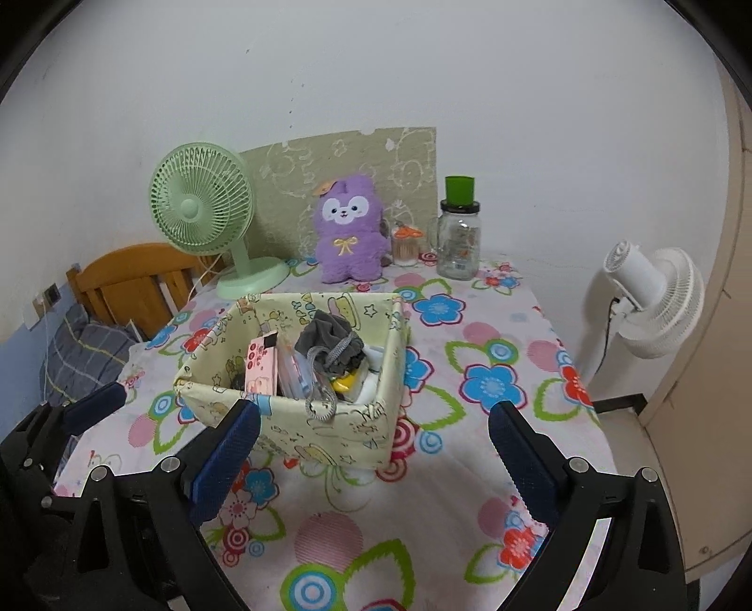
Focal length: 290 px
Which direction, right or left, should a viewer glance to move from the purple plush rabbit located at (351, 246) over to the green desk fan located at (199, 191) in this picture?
left

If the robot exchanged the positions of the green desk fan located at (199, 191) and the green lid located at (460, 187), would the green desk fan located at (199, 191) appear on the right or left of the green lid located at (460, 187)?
right

